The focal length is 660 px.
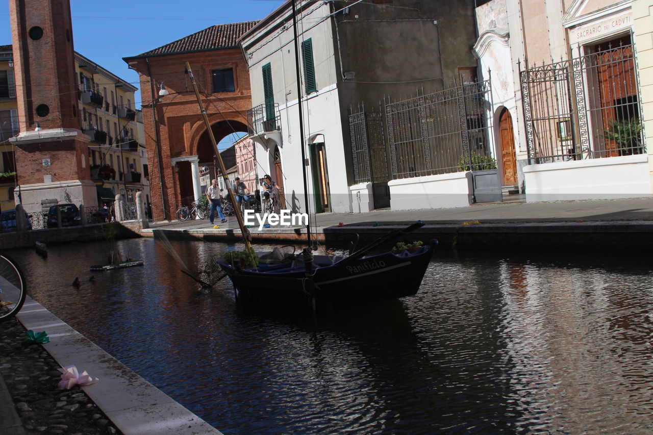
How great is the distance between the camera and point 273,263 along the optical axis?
29.4ft

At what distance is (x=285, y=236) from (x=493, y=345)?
13537mm

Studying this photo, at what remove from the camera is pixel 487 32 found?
22.5 metres

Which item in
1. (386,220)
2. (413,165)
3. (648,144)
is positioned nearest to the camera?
(648,144)

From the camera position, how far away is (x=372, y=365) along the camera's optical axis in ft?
17.1

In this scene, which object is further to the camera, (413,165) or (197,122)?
(197,122)

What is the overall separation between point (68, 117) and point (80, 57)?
2371 cm

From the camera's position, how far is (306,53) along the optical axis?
2464cm

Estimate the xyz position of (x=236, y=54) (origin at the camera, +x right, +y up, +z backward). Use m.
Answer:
(-5.21, 9.41, -38.00)

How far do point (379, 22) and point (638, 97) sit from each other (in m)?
10.9

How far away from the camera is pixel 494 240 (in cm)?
1161

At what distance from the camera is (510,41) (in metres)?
19.0

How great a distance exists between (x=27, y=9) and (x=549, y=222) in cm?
3300

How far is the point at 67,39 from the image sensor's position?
36.2 m

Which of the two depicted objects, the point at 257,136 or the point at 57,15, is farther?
the point at 57,15

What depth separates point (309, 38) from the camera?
24234 mm

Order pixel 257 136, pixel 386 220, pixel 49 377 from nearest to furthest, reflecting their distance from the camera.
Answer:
pixel 49 377 → pixel 386 220 → pixel 257 136

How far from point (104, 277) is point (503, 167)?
14.0m

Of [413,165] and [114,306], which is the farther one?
[413,165]

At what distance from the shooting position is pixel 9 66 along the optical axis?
174 ft

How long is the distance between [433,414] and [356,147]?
18.9m

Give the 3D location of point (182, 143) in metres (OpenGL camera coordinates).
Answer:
(-8.48, 4.38, -38.66)

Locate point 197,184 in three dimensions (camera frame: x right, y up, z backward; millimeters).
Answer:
(-7563, 1939, -38438)
